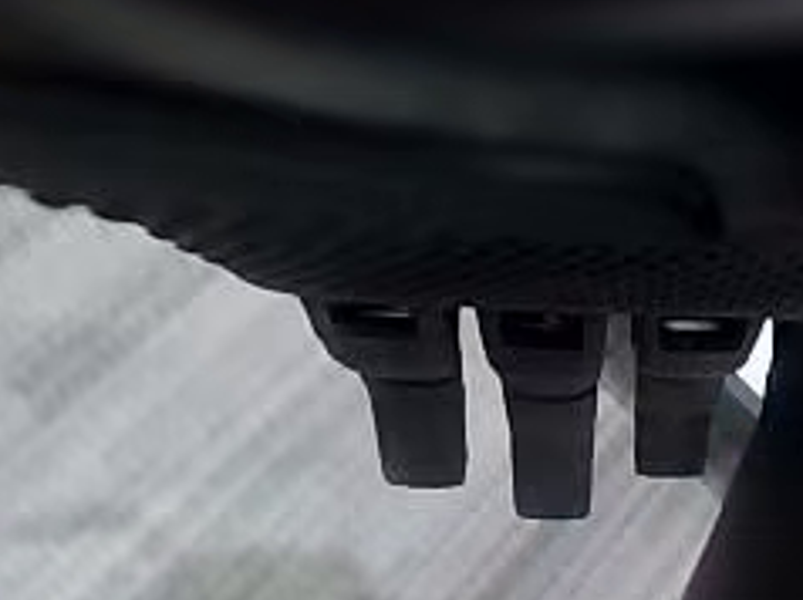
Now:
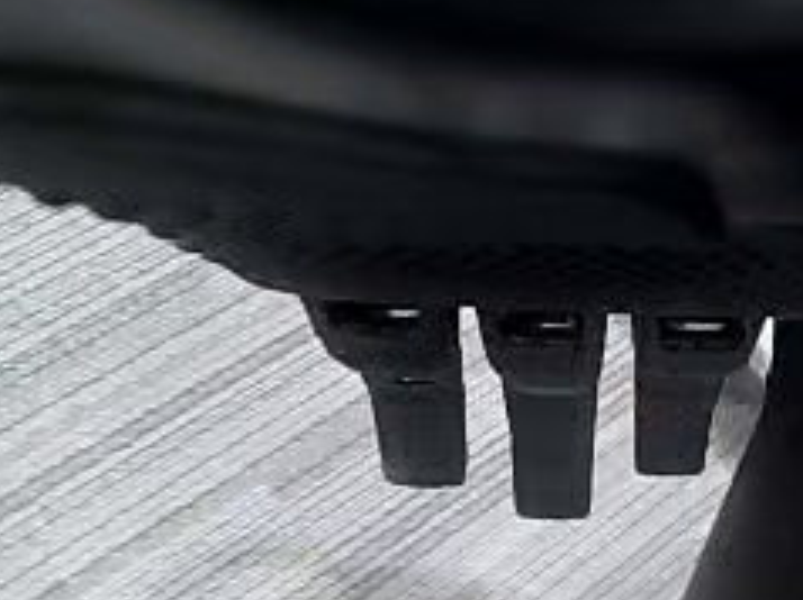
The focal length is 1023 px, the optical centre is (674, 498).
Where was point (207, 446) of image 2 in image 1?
out of view
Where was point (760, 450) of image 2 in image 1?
on the gripper
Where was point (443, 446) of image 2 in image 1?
on the gripper
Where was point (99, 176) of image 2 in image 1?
on the gripper
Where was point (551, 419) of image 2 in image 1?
on the gripper
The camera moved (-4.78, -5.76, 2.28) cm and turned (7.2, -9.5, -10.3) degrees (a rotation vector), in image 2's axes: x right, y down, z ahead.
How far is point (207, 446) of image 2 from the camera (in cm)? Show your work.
Match in image 1: out of view, so can't triangulate
Estimated depth ≈ 59.7 cm
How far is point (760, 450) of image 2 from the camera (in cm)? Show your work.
Match in image 1: it moves with the camera, so can't triangulate
Estimated depth ≈ 7.9 cm
